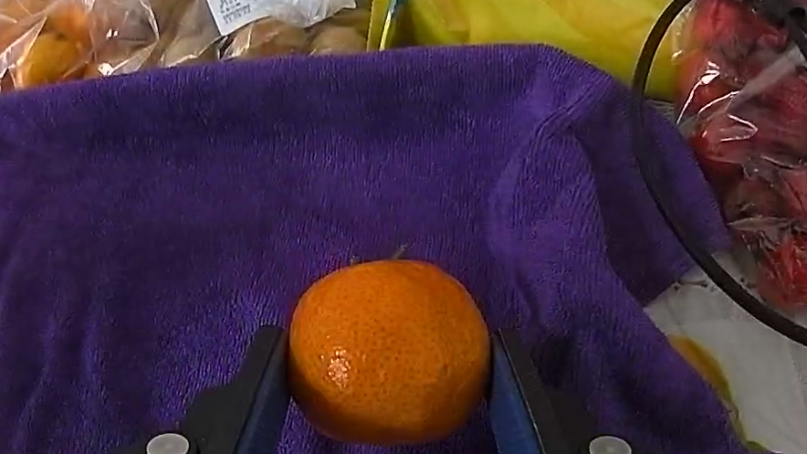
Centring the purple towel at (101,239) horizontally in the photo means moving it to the right.
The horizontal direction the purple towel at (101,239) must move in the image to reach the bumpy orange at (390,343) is right.
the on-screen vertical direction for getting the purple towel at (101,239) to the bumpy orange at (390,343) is down
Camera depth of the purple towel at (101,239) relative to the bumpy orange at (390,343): farther.
